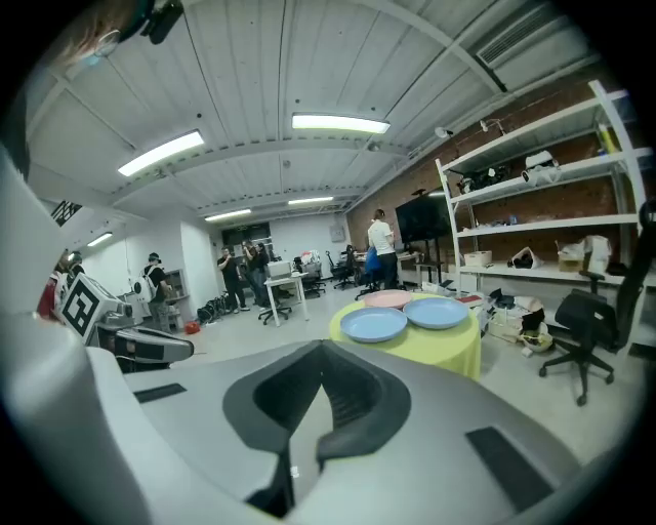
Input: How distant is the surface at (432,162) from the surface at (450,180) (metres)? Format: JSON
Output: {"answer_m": 0.52}
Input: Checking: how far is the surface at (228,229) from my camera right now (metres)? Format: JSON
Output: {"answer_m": 5.06}
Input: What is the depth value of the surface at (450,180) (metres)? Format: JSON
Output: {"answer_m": 1.89}
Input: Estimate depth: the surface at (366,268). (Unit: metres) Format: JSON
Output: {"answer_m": 2.95}
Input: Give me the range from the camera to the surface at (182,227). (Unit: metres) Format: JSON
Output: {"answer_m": 2.73}
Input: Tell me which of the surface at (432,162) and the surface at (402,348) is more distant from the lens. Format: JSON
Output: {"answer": "surface at (432,162)"}
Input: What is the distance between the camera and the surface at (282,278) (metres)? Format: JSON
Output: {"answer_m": 2.39}
